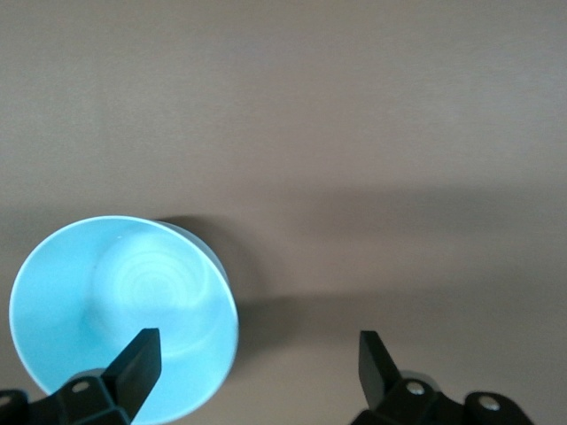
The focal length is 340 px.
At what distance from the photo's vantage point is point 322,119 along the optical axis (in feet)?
0.68

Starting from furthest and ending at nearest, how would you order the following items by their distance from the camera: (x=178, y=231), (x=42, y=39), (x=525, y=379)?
1. (x=525, y=379)
2. (x=42, y=39)
3. (x=178, y=231)

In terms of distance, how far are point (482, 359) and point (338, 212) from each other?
5.54 inches

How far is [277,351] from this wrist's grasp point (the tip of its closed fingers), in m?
0.07

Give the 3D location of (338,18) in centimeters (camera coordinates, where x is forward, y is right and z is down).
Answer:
(19.7, 3.1, -11.3)

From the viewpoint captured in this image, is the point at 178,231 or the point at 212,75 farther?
the point at 212,75

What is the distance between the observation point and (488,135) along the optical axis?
0.21m

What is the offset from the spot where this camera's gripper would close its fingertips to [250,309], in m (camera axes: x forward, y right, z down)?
(0.061, -0.012, 0.003)

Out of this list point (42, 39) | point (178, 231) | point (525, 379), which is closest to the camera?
point (178, 231)

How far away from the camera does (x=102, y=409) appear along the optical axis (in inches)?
3.74

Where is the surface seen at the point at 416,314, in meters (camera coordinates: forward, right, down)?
(0.224, 0.086, 0.066)

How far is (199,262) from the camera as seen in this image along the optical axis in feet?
0.71

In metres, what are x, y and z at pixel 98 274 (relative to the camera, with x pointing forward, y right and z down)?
(0.217, -0.119, 0.038)

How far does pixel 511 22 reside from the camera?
0.645 ft

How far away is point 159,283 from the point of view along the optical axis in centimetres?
22.0

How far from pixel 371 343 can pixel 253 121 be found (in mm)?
139

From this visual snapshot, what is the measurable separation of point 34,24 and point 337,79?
180 mm

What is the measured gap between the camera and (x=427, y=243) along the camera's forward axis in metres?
0.22

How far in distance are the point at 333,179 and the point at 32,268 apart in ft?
0.57

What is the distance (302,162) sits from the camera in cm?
21.0

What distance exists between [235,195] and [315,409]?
157mm

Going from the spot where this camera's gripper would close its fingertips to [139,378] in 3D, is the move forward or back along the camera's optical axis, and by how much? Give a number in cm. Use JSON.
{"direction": "back", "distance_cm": 3.6}

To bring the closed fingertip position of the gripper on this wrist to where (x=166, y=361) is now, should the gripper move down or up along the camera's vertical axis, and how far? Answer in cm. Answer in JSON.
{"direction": "down", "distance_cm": 3.8}

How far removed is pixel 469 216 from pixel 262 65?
15.8cm

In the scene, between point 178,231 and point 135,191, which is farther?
point 135,191

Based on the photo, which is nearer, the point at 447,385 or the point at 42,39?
the point at 42,39

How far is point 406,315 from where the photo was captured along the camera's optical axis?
22.4 cm
